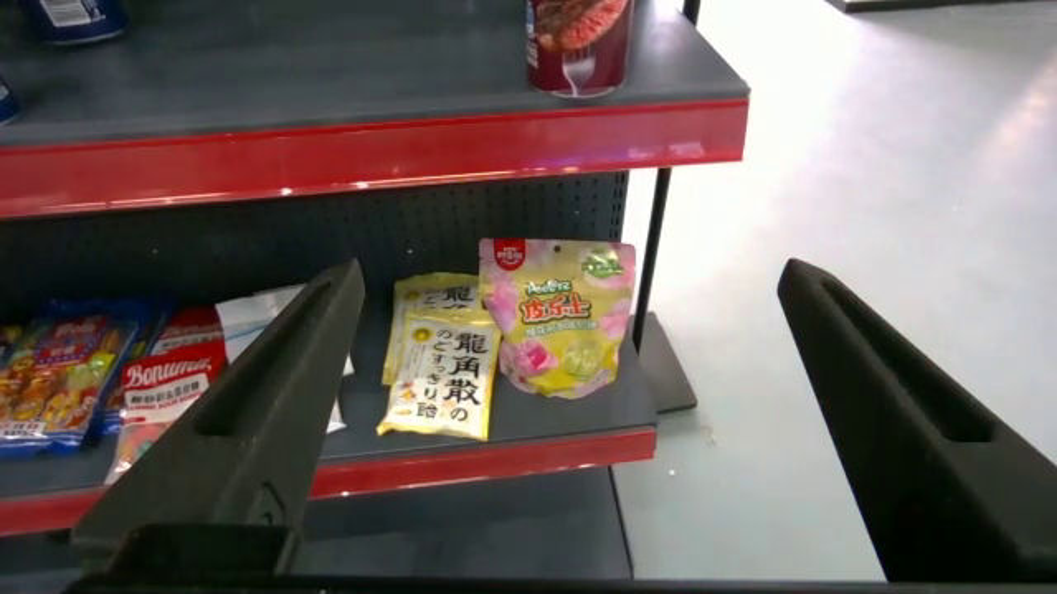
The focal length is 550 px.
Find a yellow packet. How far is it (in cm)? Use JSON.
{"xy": [446, 373], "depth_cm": 69.0}
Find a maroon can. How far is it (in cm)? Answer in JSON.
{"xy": [578, 30], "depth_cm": 31.4}
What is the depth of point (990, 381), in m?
1.402
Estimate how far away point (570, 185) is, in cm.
76.9
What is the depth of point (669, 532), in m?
1.140
